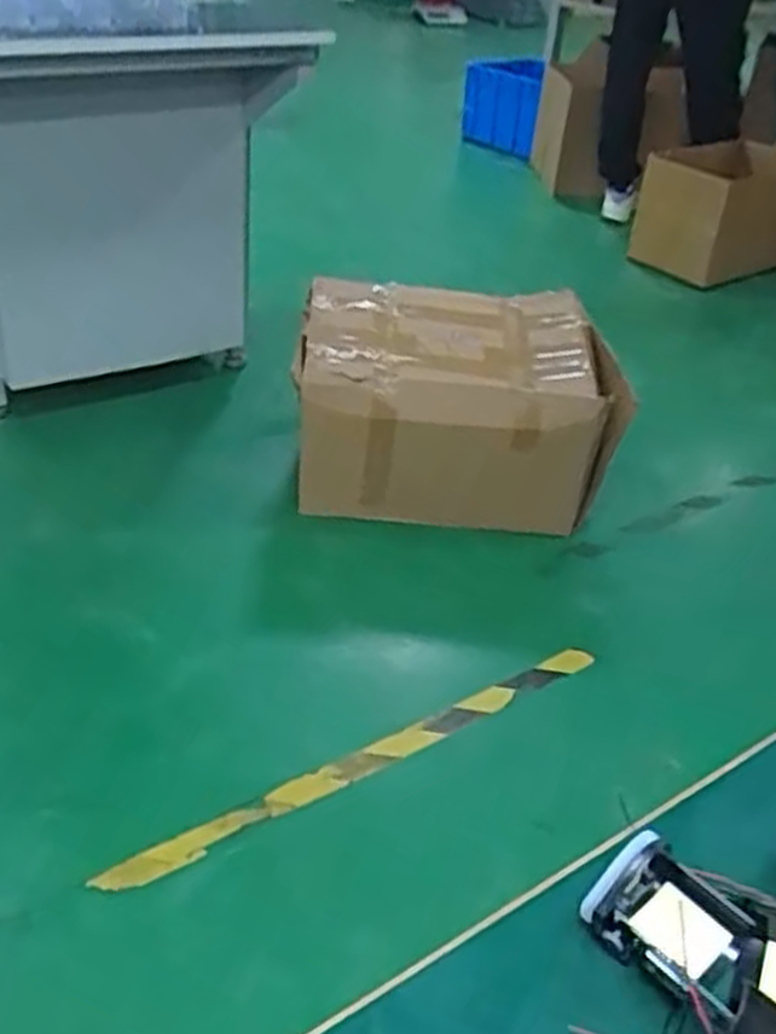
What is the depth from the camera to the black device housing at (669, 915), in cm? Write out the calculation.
Opposite edges: (599, 875), (742, 1003)
True span parallel to the image plane ≈ 6.0 cm
Span in pixels = sqrt((742 - 599)^2 + (1003 - 875)^2) = 192 px
Focal length ≈ 970 px
Distance from the camera = focal length * true span / span in pixels = 970 * 6.0 / 192 = 30.3 cm
